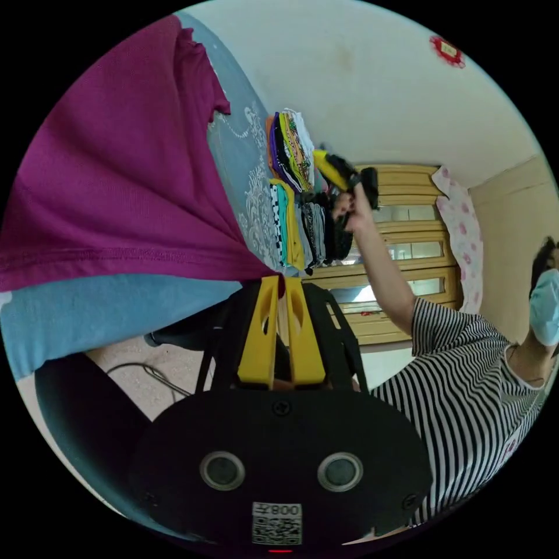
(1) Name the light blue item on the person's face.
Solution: It is a face mask.
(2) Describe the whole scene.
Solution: A fisheye view shows a room with a magenta garment laid out on a blue, white-patterned bed cover, next to stacks of folded clothes. On the right, a person in a black and white striped shirt and a light blue face mask reaches out with a yellow and black device. Behind them are a pale wall, a wooden structure with glass panes and a pink patterned cloth.
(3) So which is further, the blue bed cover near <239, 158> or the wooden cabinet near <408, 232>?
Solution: the wooden cabinet
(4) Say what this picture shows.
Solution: A gripper with yellow jaws is at the edge of a magenta garment spread on a blue bed cover, while a masked person in a striped shirt holds another yellow and black device.
